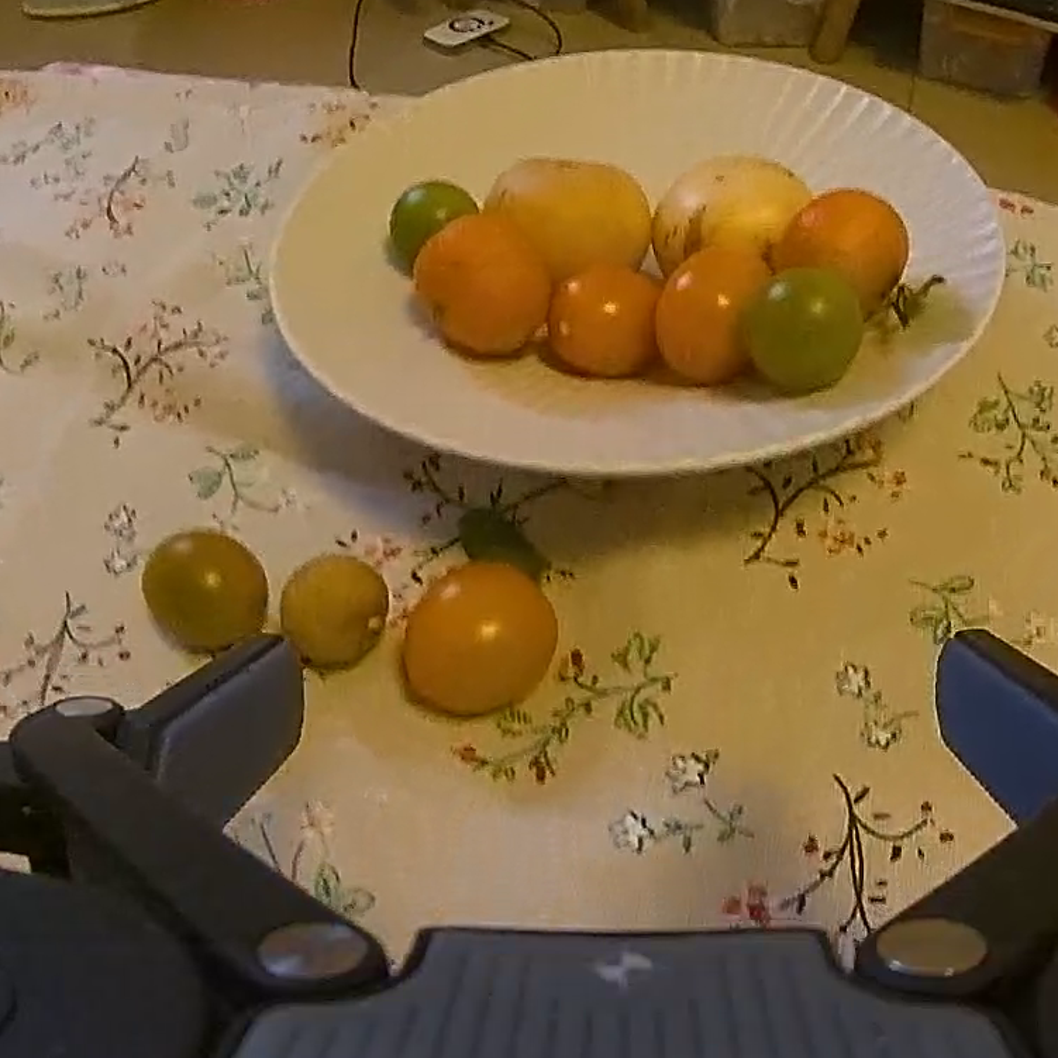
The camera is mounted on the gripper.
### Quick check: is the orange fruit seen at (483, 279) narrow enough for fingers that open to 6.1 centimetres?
yep

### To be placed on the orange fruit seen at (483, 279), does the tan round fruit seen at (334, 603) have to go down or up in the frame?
up

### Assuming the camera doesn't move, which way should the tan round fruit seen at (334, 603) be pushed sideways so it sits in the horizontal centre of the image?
right

